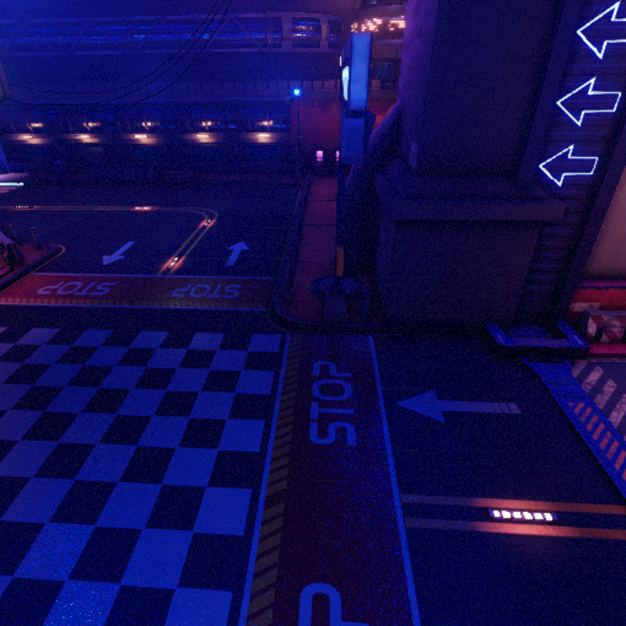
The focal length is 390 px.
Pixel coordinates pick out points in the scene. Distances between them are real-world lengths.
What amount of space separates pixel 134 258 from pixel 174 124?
19200 mm

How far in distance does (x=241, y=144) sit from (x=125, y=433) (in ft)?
94.4

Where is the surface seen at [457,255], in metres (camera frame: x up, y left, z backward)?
(1.63, -4.09, -11.39)

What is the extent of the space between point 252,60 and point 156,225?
17.9 meters

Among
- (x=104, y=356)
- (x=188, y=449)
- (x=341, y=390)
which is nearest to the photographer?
(x=188, y=449)

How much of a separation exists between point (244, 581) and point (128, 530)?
236 centimetres

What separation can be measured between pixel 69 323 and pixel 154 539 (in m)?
8.90

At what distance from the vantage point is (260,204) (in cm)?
2544

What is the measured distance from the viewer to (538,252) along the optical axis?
11.6 meters

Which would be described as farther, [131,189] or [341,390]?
[131,189]

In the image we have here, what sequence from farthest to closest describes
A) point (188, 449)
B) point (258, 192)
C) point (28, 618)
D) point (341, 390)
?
point (258, 192) > point (341, 390) > point (188, 449) > point (28, 618)

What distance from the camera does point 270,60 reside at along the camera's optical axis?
31389 millimetres

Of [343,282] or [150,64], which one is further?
[150,64]

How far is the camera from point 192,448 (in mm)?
8533

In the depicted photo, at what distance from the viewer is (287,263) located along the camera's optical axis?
55.1 ft

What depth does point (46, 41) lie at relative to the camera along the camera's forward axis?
27.6 metres

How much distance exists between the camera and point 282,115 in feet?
102

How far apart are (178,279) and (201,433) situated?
862 centimetres

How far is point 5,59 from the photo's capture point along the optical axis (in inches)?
1162

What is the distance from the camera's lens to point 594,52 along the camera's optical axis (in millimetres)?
9206

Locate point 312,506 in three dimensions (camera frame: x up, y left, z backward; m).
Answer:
(-3.66, 0.03, -7.43)

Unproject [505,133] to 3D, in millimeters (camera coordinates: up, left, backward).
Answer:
(4542, -4830, -10134)

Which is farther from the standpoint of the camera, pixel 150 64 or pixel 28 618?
pixel 150 64
